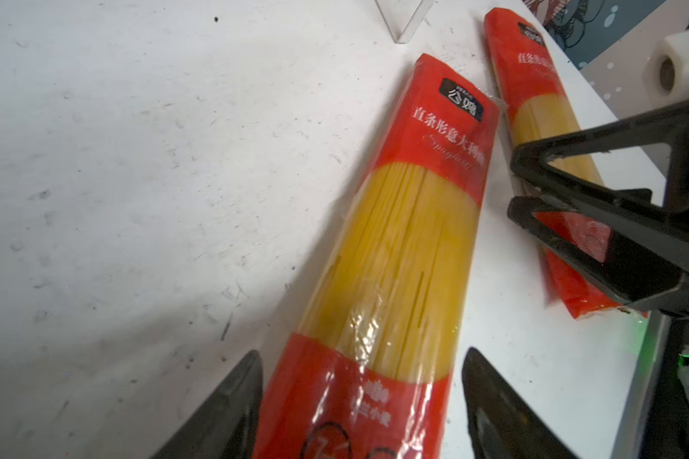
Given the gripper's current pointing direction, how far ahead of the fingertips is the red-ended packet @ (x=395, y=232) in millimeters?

about 70mm

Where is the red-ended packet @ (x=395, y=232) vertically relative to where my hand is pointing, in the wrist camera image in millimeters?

up 2mm

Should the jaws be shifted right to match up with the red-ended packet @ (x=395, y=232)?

yes

